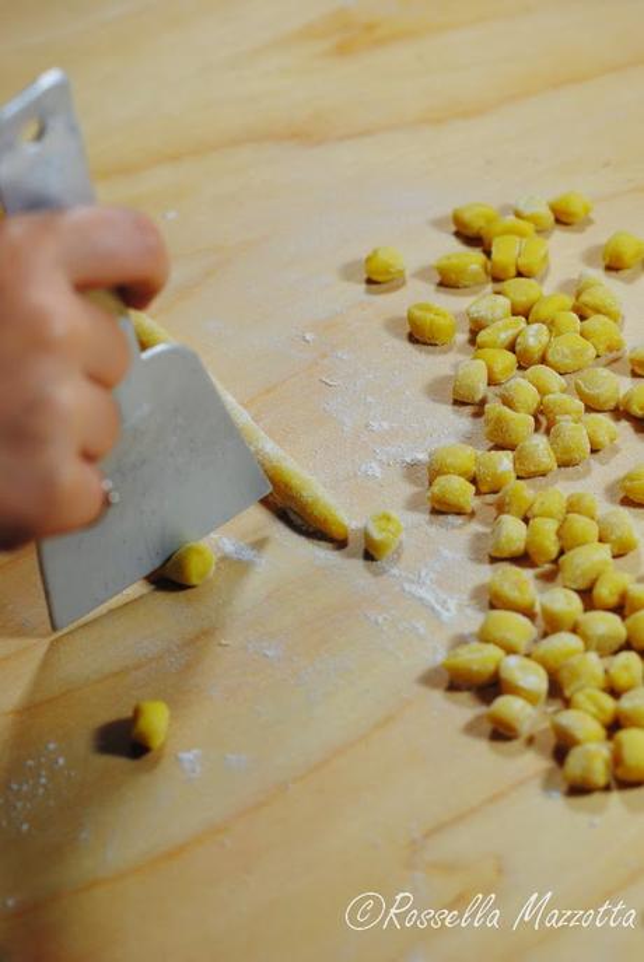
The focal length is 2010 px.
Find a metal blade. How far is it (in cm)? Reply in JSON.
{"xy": [156, 485], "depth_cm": 53.2}
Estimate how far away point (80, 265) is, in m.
0.45
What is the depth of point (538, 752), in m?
0.51
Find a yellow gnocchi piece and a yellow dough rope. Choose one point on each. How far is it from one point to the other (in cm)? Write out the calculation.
Yellow gnocchi piece: at (473, 664), depth ≈ 51.5 cm
Yellow dough rope: at (268, 454), depth ≈ 57.0 cm
Difference in the image plane ≈ 7.7 cm
Depth difference = 57.0 - 51.5 = 5.5 cm
Total distance = sqrt(difference in the image plane^2 + depth difference^2) = sqrt(7.7^2 + 5.5^2) = 9.5 cm
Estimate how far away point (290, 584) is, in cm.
55.0
